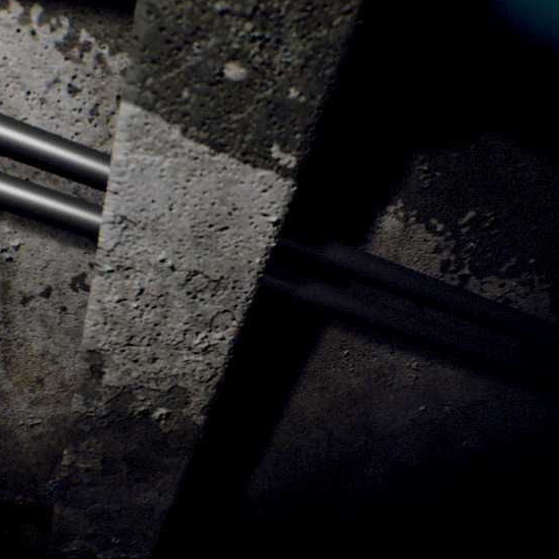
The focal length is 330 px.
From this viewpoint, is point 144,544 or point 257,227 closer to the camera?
point 257,227

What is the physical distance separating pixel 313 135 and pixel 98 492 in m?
0.90

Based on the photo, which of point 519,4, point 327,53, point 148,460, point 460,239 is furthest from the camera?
point 460,239

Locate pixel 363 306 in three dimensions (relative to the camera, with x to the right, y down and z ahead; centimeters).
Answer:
(19, 6, 71)

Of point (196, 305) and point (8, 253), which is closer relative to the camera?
point (196, 305)

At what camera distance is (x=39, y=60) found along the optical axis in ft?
2.06

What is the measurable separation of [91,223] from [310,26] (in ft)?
1.58

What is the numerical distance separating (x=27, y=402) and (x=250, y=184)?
0.91 m

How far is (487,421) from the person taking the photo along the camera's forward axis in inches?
41.2

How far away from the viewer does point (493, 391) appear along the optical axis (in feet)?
3.26

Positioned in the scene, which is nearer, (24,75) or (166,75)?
(166,75)

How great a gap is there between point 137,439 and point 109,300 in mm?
336

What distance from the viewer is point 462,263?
82 centimetres

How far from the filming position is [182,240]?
54 cm

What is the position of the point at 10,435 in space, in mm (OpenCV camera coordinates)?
(-777, 454, 958)

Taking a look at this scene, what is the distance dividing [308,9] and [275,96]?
0.34 feet

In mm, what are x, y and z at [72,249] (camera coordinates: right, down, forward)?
(-466, -67, 765)

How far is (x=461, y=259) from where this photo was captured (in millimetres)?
816

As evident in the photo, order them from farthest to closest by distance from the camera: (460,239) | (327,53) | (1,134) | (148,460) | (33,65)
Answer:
(460,239) → (148,460) → (33,65) → (1,134) → (327,53)

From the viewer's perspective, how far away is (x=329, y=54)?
0.45 m

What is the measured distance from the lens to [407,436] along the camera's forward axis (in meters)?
1.05

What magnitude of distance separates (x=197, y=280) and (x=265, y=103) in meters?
0.29

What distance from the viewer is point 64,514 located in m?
0.78
